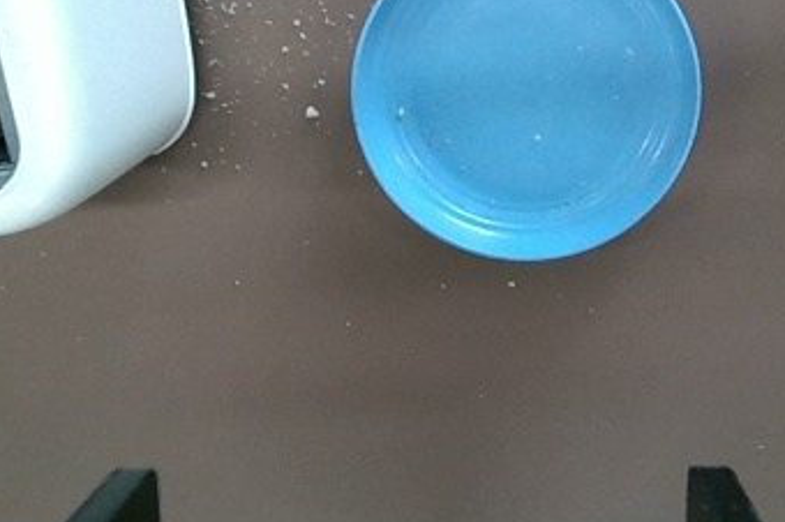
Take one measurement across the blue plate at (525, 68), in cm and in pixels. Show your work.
Actual size ≈ 19.7 cm
Edges: (354, 91), (700, 91)
Size in pixels = 700 − 354 = 346 px
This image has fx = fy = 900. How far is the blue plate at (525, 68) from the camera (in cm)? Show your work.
Depth = focal length × actual size ÷ size in pixels = 900 × 19.7 ÷ 346 = 51.2 cm
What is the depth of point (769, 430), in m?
0.590
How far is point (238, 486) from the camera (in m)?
0.619
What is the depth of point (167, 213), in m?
0.562
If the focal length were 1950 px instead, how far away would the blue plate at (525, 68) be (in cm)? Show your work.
Depth = focal length × actual size ÷ size in pixels = 1950 × 19.7 ÷ 346 = 111.0 cm
